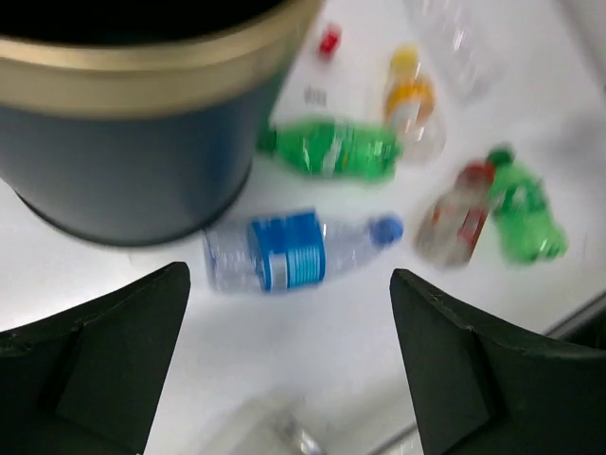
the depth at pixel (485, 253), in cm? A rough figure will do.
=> 49 cm
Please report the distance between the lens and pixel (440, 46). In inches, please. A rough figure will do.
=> 22 in
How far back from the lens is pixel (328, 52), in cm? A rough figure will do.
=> 44 cm
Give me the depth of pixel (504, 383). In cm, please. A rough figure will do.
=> 7 cm
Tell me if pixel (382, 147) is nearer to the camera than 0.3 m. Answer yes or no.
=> No
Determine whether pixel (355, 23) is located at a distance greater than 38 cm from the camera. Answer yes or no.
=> Yes
